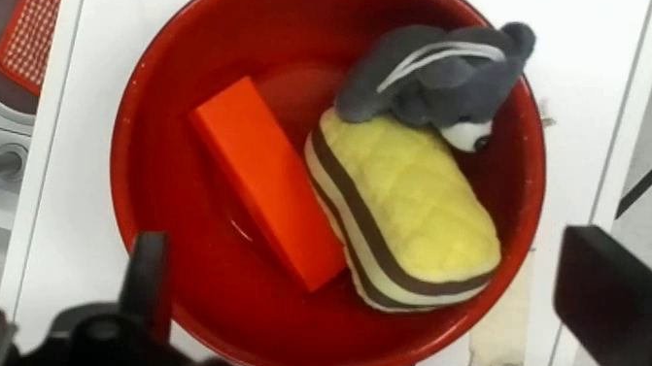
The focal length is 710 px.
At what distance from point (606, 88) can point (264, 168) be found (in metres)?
0.15

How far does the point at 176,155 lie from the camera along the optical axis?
0.967 feet

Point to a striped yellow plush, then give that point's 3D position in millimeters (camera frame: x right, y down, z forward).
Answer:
(420, 206), at (33, 8, 258)

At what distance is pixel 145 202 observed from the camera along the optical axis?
0.917 feet

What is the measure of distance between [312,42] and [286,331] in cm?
12.3

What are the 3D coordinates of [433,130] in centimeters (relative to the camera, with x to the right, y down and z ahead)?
(4.0, -2.0, 27.8)

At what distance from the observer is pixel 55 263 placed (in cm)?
31.6

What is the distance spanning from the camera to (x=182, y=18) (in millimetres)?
260

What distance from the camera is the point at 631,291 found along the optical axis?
14.3 cm

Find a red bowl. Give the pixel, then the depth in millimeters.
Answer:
(298, 60), 313 millimeters

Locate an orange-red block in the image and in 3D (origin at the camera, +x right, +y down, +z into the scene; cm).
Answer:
(267, 183), at (-2.5, 0.0, 29.8)

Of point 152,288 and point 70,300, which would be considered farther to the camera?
point 70,300

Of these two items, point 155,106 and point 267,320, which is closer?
point 155,106

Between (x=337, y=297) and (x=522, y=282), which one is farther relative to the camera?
(x=522, y=282)

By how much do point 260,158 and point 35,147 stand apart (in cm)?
10.4

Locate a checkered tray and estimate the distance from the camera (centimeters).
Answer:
(31, 36), 69.8 centimeters

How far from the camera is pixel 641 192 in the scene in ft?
3.75

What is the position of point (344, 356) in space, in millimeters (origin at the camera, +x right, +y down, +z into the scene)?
(7, 69, 288)

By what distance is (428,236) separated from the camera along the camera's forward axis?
0.831 ft

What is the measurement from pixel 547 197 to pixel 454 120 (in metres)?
0.09

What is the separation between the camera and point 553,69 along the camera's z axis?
32.3cm
